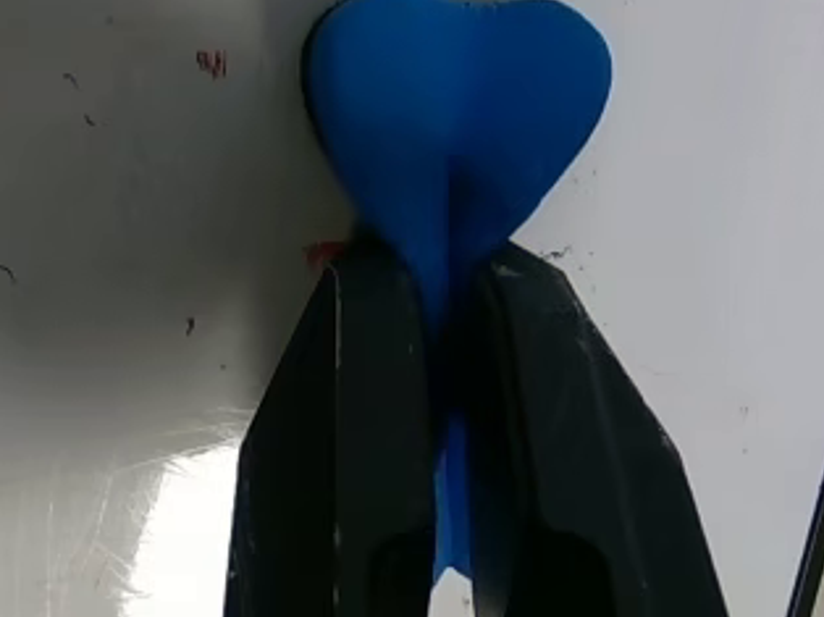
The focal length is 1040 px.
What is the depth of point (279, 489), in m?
0.085
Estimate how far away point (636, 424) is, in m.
0.092
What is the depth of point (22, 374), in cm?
12.9
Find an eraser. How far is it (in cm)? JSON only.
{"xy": [457, 111], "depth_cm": 12.0}
